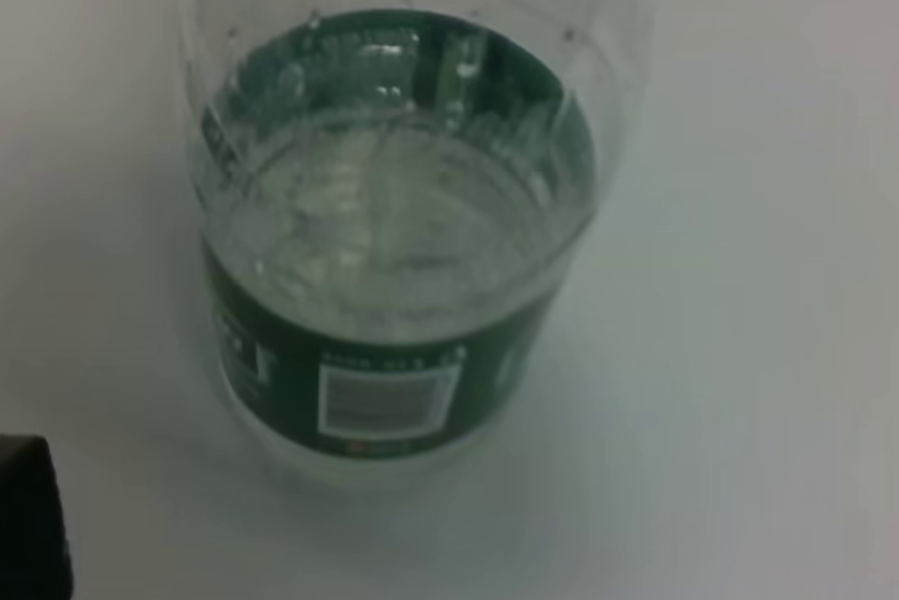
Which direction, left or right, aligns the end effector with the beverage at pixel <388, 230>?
left
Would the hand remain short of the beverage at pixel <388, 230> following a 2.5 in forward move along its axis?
yes
